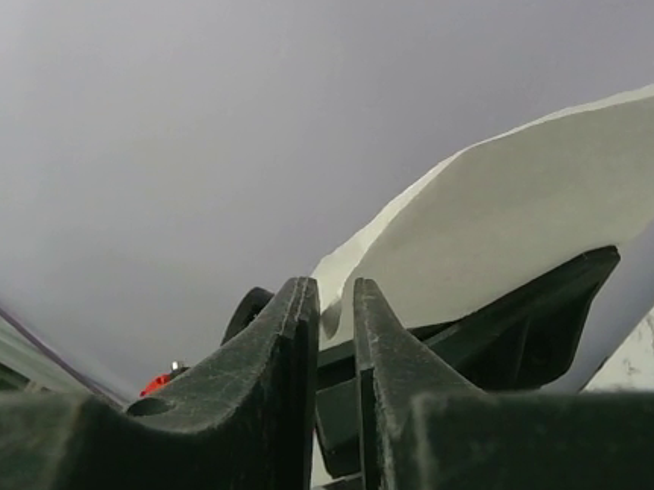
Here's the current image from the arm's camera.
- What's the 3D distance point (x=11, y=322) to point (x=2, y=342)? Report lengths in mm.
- 26 mm
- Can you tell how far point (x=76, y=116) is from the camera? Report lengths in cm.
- 69.1 cm
